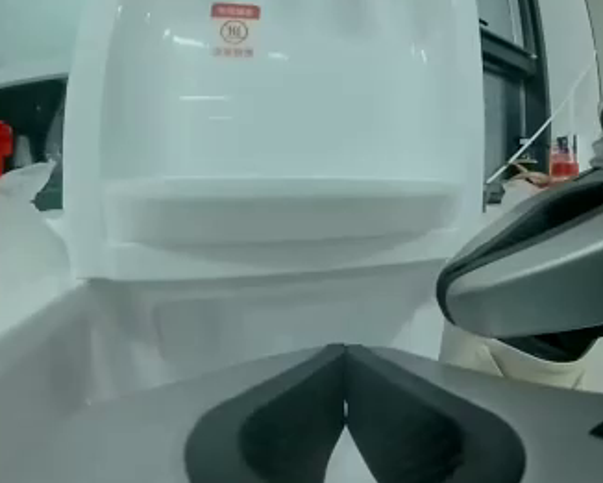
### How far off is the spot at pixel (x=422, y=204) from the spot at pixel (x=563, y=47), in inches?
I'd say 56.5 in.

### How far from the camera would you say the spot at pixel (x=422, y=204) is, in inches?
6.8 in, roughly.

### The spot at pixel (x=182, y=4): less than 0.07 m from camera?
nope

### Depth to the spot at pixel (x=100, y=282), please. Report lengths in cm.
16.7 cm, roughly.

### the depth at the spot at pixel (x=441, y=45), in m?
I'd estimate 0.187 m.

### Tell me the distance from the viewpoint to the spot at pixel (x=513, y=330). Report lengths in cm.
7.6 cm, roughly.

